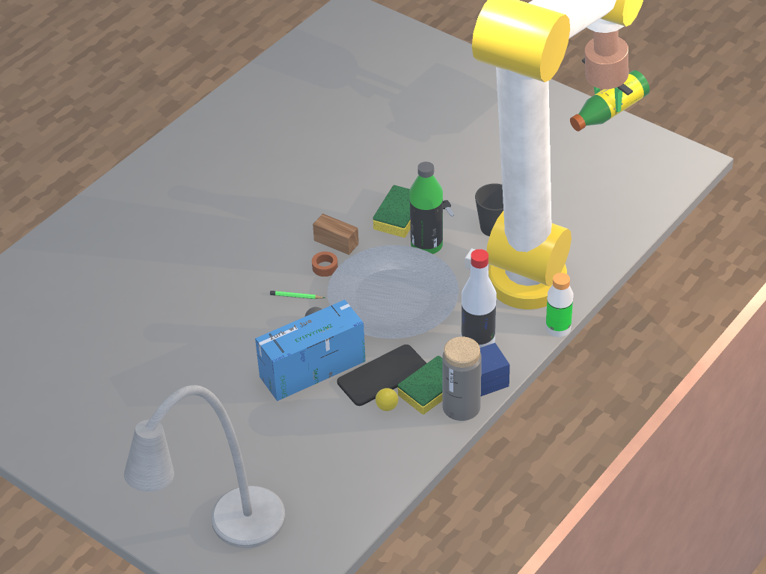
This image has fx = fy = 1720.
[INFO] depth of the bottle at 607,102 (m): 3.22
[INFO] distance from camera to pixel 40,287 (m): 3.21
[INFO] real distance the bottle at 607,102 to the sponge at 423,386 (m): 0.67
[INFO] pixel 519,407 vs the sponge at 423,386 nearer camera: sponge at 423,386
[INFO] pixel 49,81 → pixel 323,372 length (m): 2.29
